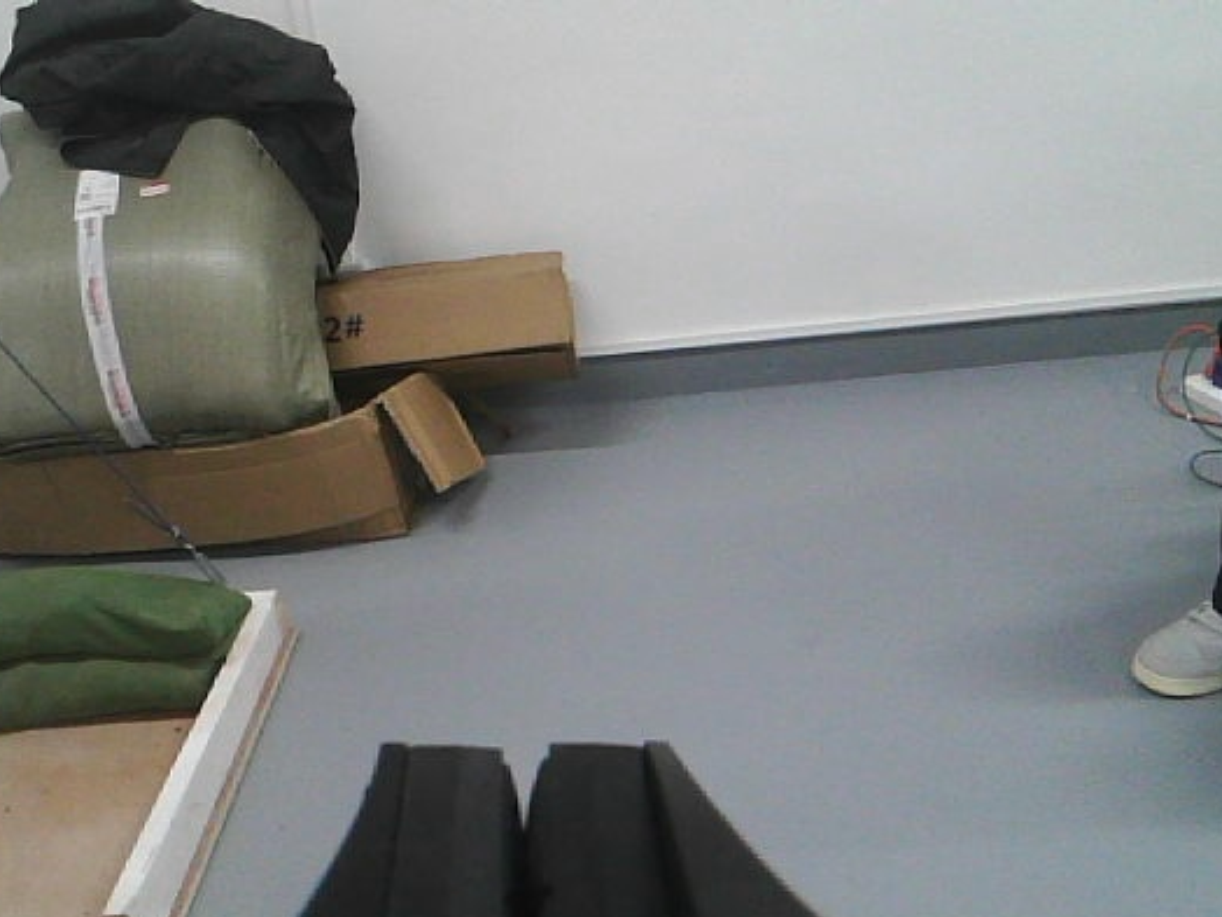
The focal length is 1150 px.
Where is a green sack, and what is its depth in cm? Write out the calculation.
Pixel: (40, 612)
Opposite edges: (71, 567), (74, 655)
Size in pixels = sqrt((74 - 71)^2 + (655 - 567)^2) = 88 px
Physical size ≈ 13.2 cm
Distance = focal length * physical size / size in pixels = 1150 * 13.2 / 88 = 172.5 cm
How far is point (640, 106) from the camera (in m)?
2.234
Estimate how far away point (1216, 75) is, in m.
2.153
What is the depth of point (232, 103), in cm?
203.0
